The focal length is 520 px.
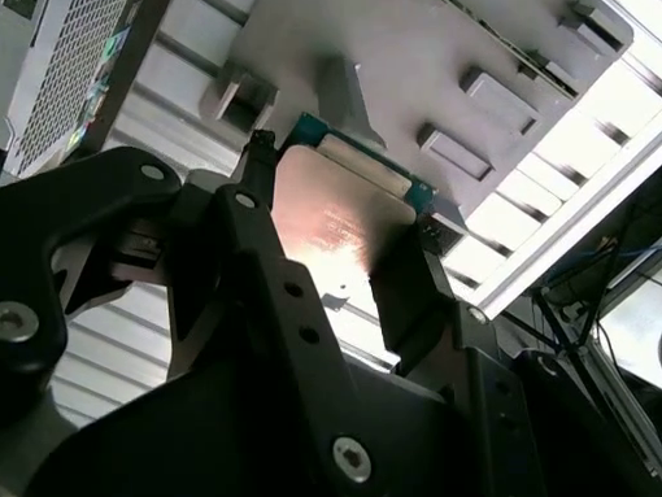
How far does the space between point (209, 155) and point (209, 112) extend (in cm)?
3.5

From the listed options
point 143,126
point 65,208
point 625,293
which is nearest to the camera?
point 65,208

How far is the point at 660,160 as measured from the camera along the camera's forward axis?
1.311ft

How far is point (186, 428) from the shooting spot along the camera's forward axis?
0.212 ft

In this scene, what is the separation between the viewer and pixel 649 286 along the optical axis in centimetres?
137.1

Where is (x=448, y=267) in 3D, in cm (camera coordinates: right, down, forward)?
(10.0, 1.7, 44.9)

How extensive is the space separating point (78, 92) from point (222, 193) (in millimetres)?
220

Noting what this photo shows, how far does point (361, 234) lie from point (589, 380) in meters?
1.179

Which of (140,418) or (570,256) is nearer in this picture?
(140,418)

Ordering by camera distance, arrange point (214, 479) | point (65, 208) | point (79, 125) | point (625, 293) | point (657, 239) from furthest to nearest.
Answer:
1. point (625, 293)
2. point (657, 239)
3. point (79, 125)
4. point (65, 208)
5. point (214, 479)

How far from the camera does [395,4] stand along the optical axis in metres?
0.326

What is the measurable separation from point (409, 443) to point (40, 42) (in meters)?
0.191

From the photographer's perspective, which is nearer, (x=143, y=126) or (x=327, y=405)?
(x=327, y=405)

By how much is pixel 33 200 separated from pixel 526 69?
33.6 cm

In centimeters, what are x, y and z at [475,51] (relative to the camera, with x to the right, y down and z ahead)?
(9.5, -13.0, 34.3)

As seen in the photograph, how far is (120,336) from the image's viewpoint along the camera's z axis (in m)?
0.479

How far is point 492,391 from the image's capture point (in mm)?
91

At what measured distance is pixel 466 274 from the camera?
1.485ft

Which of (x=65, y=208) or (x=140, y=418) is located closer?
(x=140, y=418)

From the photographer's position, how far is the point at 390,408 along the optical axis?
8.3 centimetres

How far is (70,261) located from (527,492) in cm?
7.9

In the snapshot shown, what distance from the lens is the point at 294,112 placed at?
0.361 m

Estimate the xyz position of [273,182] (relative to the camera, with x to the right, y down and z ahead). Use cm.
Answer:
(-1.4, -1.6, 12.5)
